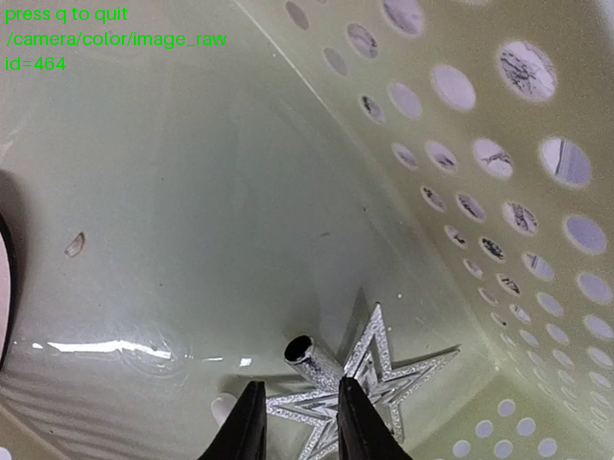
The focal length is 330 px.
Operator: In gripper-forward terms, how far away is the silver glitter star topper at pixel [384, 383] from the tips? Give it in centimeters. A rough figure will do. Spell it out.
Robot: Two centimetres.
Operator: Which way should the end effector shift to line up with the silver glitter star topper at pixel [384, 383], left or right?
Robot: Right.
